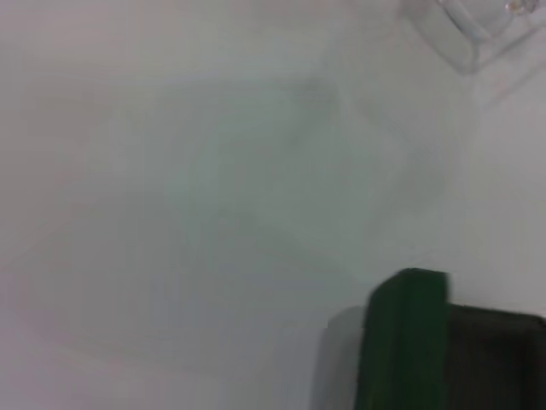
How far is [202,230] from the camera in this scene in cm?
28.4

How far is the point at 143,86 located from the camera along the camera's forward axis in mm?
319

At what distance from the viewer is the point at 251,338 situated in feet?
0.854

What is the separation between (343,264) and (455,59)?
0.140 m

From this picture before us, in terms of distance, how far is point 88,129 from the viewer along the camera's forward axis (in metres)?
0.313

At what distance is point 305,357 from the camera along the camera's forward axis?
25.5 centimetres

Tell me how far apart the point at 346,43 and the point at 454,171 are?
0.102 meters

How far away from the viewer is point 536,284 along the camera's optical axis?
0.256m

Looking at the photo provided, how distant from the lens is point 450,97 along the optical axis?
29.7cm

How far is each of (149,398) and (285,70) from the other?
0.197m

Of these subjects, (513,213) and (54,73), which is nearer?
(513,213)

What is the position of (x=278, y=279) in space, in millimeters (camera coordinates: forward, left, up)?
(269, -6, -37)

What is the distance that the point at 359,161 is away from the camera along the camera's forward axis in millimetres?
289

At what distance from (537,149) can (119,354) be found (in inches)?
9.61

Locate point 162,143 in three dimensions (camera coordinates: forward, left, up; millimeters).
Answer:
(305, 61, 38)

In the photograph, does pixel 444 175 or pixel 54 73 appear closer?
pixel 444 175

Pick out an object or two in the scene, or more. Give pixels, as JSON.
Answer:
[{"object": "clear glasses", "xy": [464, 38]}, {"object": "green glasses case", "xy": [409, 342]}]

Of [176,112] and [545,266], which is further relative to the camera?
[176,112]
